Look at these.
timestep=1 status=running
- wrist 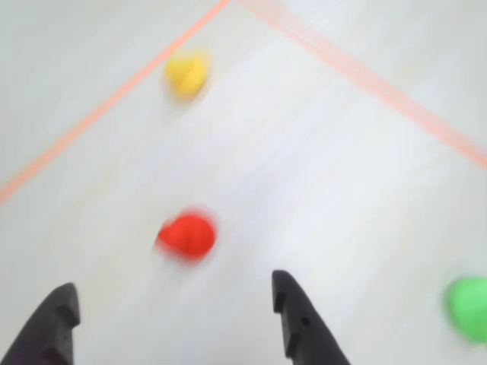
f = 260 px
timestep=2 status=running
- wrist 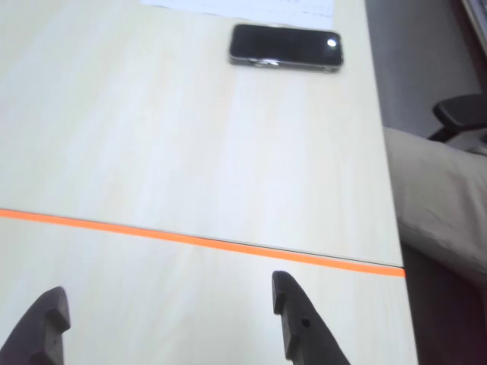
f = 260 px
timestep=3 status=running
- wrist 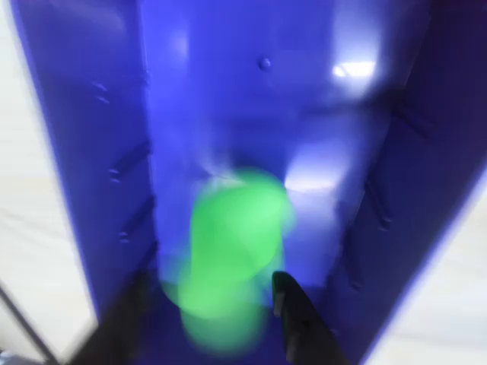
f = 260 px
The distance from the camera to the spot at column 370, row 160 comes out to 0.137 meters.
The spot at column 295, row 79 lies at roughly 0.131 meters from the camera.
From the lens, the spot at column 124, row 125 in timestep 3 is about 0.135 meters away.
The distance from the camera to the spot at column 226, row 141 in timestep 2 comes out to 0.324 meters.
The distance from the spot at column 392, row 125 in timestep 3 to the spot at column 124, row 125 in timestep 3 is 0.131 meters.
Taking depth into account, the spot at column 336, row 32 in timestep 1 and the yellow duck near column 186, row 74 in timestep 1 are 0.218 meters apart.
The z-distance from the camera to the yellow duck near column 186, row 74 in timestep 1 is 0.333 meters.
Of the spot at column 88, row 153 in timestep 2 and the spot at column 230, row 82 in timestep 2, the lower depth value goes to the spot at column 88, row 153 in timestep 2.
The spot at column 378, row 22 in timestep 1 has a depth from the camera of 0.361 meters.
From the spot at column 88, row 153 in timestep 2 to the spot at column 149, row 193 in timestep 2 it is 0.090 meters.
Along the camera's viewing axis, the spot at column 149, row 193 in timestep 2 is 0.293 meters out.
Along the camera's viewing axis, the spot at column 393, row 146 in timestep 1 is 0.317 meters out.
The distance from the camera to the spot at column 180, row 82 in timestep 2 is 0.361 meters.
